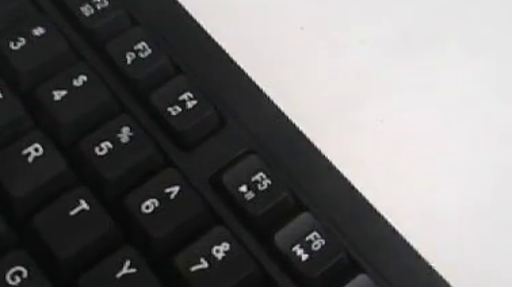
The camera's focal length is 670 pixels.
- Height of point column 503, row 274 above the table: 0.0 cm
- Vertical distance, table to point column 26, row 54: 2.2 cm
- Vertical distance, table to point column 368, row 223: 2.2 cm
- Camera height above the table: 16.2 cm
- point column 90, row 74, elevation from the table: 2.3 cm
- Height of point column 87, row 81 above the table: 2.2 cm
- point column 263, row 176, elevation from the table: 2.3 cm
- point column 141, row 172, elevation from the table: 2.1 cm
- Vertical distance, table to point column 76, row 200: 2.2 cm
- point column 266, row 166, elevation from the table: 2.3 cm
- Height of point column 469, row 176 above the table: 0.0 cm
